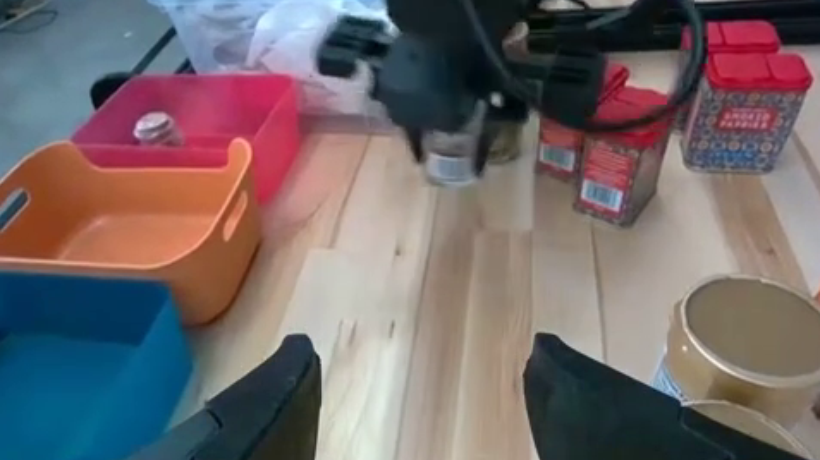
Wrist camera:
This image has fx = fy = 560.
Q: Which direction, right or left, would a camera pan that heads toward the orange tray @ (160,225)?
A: left
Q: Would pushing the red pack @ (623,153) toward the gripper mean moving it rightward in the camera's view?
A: no
